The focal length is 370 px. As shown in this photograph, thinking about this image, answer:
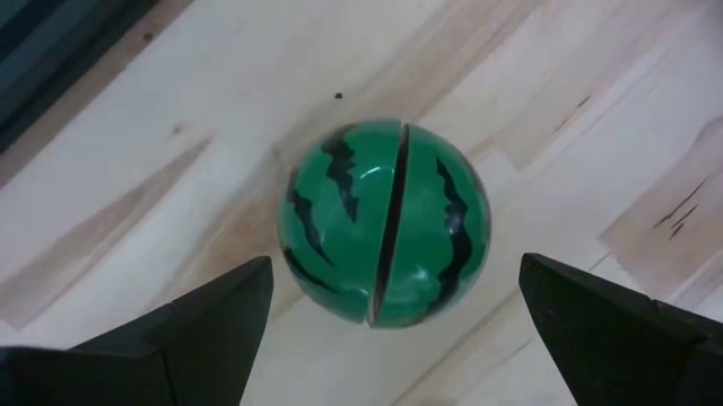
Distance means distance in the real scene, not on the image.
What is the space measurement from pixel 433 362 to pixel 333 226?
0.322ft

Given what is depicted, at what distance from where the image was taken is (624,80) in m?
0.151

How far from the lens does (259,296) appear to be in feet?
0.306

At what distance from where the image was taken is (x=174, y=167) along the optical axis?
0.141m

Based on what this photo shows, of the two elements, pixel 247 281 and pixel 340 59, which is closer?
pixel 247 281

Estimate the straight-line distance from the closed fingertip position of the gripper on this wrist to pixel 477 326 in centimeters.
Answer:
6.9

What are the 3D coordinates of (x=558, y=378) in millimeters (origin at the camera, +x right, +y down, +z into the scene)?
(87, 76, 161)

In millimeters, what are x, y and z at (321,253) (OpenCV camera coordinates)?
(-10, 12, 92)

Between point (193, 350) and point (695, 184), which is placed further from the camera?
point (695, 184)

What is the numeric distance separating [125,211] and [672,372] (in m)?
0.166

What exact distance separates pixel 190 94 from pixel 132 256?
67 millimetres

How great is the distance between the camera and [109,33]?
13.1 cm

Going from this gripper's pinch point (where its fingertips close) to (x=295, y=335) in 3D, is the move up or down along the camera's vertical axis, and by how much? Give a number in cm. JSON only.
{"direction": "down", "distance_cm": 3.5}

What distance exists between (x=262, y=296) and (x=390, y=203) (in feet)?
0.137

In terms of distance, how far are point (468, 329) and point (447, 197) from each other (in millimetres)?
89

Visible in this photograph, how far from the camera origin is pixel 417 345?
0.155 metres

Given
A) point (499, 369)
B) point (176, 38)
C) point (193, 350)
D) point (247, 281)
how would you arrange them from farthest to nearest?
point (499, 369) → point (176, 38) → point (247, 281) → point (193, 350)

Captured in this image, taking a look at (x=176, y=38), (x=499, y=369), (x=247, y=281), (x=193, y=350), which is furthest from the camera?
(x=499, y=369)

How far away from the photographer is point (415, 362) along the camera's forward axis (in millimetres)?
155

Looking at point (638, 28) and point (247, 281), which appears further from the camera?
point (638, 28)

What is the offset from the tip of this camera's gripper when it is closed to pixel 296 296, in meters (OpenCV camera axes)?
(-0.037, 0.018, 0.040)

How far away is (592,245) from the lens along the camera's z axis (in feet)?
0.513

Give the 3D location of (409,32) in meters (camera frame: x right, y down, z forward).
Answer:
(0.019, -0.068, 0.143)

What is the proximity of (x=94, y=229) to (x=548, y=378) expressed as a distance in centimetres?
19.9

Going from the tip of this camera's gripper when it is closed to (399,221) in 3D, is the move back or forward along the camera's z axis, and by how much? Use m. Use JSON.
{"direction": "back", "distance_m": 0.023}

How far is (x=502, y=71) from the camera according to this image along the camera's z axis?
0.147 meters

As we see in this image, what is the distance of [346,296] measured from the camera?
0.307 ft
